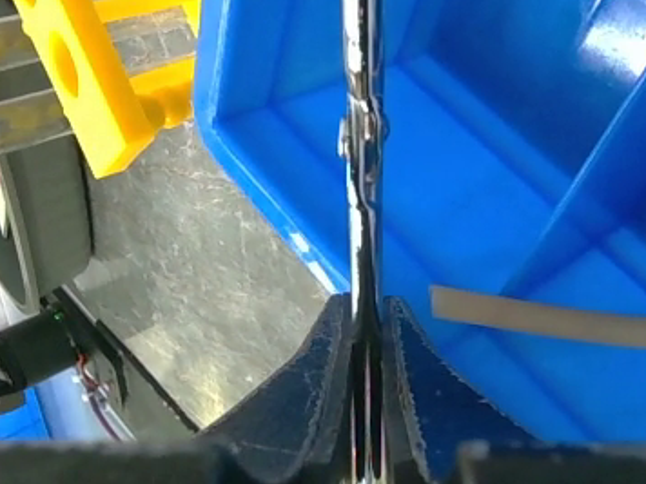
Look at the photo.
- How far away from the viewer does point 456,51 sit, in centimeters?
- 21.1 cm
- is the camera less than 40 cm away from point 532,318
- Yes
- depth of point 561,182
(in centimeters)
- 19.5 cm
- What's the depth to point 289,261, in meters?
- 0.356 m
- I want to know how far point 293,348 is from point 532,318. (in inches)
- 2.6 in
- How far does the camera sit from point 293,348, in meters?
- 0.110 m
